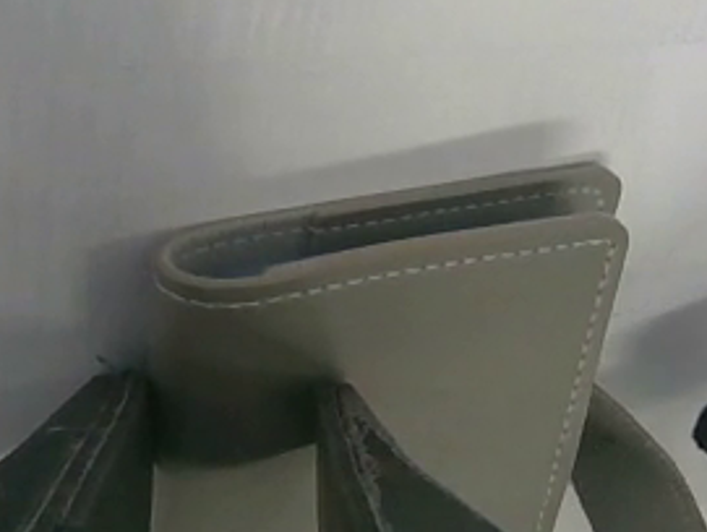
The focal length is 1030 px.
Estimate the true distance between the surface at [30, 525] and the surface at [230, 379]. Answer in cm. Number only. 5.7
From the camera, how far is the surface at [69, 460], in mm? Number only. 104
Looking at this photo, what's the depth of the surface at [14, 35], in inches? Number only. 4.4
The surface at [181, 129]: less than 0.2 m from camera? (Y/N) Y
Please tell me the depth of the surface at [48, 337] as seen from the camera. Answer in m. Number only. 0.137
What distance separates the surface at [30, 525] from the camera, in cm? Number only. 8.7
